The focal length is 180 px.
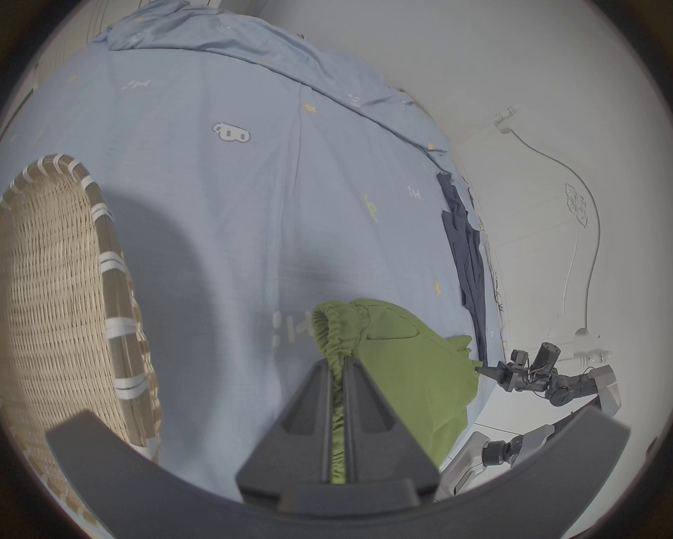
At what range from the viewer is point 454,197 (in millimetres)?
562

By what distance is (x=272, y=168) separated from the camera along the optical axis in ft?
0.662

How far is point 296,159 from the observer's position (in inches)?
8.96

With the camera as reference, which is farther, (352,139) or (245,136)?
(352,139)

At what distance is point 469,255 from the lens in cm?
53.0

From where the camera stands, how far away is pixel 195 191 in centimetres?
14.5

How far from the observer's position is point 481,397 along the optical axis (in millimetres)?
421

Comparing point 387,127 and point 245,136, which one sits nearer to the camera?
point 245,136

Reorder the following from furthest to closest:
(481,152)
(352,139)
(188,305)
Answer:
(481,152) > (352,139) > (188,305)

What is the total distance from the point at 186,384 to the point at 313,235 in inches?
7.74

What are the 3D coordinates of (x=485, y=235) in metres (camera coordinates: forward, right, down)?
(0.796, 0.795, -0.179)

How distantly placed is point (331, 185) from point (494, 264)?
979 mm

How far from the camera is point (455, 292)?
0.411m

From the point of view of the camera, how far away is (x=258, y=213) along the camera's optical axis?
18.0 cm

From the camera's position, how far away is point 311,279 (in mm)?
196

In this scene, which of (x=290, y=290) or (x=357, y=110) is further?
(x=357, y=110)

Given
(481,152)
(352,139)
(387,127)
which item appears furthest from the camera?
(481,152)

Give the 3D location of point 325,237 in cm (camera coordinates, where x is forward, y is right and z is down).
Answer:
(22.1, -1.4, -4.0)

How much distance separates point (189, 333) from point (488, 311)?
87.9cm

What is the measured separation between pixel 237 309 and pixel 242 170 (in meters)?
0.154

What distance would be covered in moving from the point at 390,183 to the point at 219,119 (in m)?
0.328

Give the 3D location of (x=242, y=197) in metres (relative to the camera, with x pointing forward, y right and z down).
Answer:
(0.173, -0.100, -0.076)

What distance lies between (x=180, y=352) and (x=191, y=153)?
0.204m
